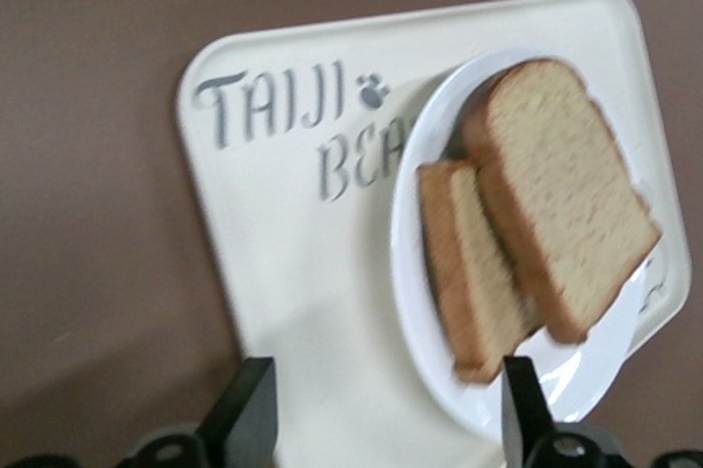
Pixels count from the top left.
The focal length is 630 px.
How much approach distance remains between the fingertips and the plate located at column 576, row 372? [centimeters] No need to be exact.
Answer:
Close to 23 cm.
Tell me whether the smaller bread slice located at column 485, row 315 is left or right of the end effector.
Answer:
Pretty sure it's right.
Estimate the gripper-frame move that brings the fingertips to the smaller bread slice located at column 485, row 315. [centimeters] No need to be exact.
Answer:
Shift 4 cm to the right, 4 cm down and 16 cm forward.
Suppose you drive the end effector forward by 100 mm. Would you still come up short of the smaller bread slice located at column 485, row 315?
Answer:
yes
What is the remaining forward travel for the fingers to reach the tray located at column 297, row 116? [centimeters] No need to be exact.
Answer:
15 cm from the fingertips.
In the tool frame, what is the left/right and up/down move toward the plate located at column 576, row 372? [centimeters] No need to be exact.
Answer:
To line the gripper up with the plate located at column 576, row 372 in its own frame, it should move 11 cm to the right and 10 cm down.
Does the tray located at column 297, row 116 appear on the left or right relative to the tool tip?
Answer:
Easy: left.
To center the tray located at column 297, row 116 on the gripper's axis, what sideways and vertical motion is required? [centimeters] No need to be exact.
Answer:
To line the gripper up with the tray located at column 297, row 116 in its own frame, it should move 5 cm to the left and 6 cm up.
